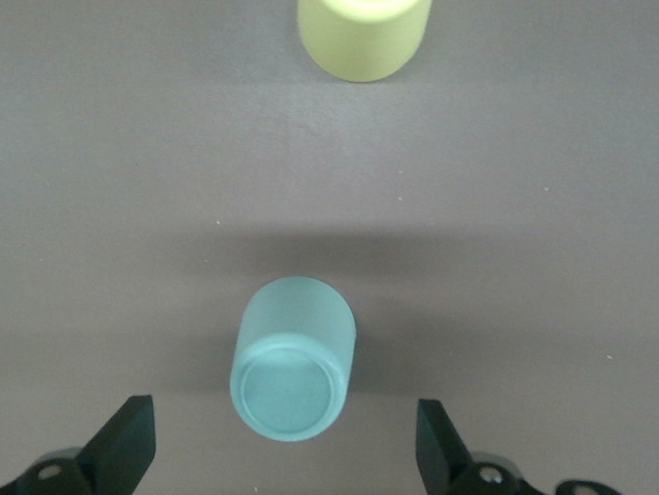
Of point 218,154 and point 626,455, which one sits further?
point 626,455

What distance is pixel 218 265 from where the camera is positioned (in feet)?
0.94

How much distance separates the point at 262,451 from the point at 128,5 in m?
0.30

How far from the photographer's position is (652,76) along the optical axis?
262 millimetres

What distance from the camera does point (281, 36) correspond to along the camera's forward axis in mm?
263

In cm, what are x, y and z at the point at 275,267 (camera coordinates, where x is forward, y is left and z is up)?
(28.5, 3.5, -1.3)

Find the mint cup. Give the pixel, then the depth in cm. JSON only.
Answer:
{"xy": [293, 359], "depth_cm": 20.5}

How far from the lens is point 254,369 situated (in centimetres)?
20.6

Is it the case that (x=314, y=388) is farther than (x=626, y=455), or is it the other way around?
(x=626, y=455)

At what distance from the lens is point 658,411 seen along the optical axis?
0.967ft

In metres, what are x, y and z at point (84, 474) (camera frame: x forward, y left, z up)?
(0.111, 0.062, -0.058)

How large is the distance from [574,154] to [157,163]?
254 millimetres

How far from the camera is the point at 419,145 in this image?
271 mm

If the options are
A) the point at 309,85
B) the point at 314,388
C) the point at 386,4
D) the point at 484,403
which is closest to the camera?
the point at 386,4

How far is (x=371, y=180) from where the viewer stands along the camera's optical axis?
27.5 centimetres

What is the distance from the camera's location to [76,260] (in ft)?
0.94

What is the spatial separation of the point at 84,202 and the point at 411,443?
0.27 metres

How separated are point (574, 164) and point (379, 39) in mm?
146
